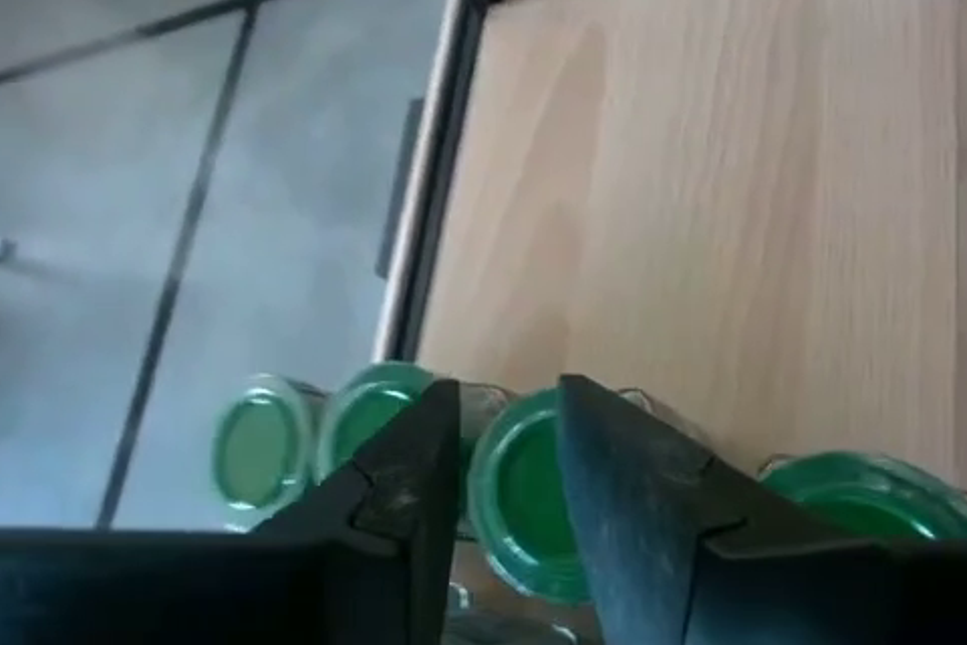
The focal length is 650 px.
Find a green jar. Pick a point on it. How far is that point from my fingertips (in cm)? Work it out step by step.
Where the fingertips would meet: pixel (514, 403), depth ≈ 11.0 cm
Green jar: pixel (518, 514), depth ≈ 13.6 cm
Forward = object depth − fingertip depth = 13.6 − 11.0 = 2.6 cm
Right of the fingertips ≈ 0.3 cm
Down from the fingertips ≈ 2.8 cm
Distance = √(forward² + right² + down²) = √(2.6² + 0.3² + 2.8²) = 3.8 cm
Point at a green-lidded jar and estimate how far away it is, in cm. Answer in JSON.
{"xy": [262, 446], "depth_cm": 17.9}
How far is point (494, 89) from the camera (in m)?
0.317
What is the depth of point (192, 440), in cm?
160.2
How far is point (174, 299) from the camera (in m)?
1.807
